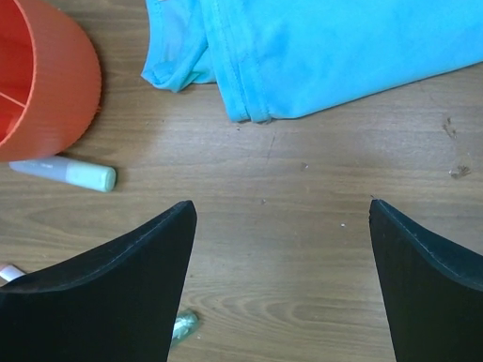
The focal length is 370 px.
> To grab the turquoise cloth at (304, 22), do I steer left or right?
Right.
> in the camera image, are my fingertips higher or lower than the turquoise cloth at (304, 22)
Lower.
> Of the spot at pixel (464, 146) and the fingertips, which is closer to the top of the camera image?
The spot at pixel (464, 146).
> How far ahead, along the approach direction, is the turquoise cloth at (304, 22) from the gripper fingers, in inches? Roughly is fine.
8 in.
